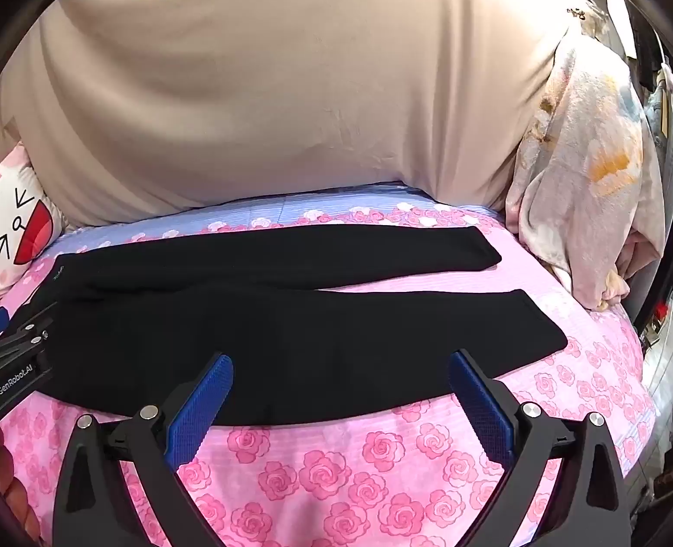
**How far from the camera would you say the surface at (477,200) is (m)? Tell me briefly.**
Depth: 0.573 m.

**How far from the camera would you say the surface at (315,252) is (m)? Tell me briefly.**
Depth: 0.371 m.

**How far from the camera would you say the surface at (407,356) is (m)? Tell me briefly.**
Depth: 0.244 m.

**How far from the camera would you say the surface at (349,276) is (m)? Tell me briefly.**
Depth: 0.341 m.

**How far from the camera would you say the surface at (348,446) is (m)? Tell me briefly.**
Depth: 0.177 m.

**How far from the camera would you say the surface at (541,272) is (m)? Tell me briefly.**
Depth: 0.386 m.

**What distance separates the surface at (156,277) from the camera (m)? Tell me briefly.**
Roughly 0.314 m.

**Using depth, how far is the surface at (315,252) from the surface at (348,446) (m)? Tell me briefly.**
Roughly 0.256 m.

